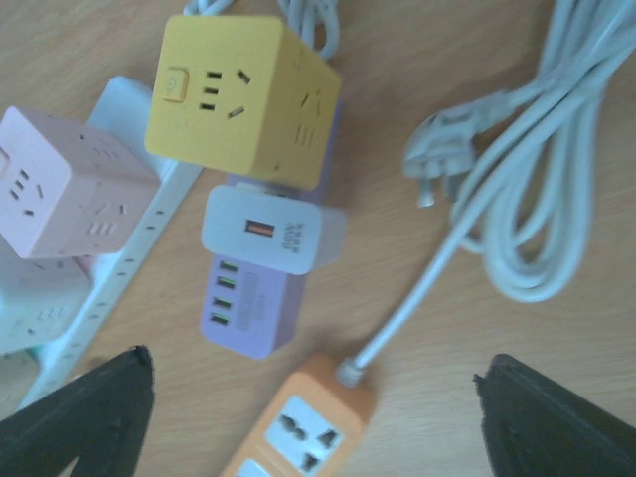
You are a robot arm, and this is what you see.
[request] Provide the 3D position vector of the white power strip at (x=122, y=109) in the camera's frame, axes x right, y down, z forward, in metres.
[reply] [-0.122, -0.080, 0.247]
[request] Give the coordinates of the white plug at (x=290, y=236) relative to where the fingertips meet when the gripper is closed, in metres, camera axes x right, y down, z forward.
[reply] [-0.010, -0.034, 0.057]
